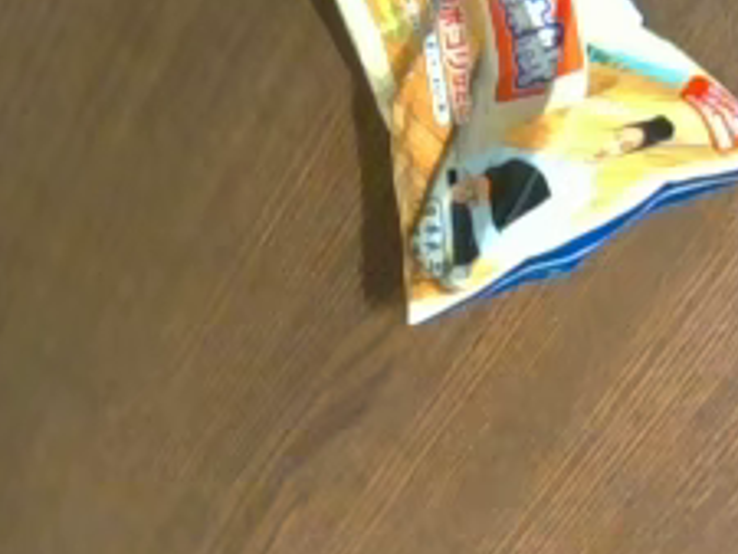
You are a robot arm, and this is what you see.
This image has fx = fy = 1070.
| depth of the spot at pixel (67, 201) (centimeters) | 41.9 |
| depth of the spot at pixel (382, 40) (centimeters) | 36.5 |
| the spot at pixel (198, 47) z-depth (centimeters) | 39.9 |
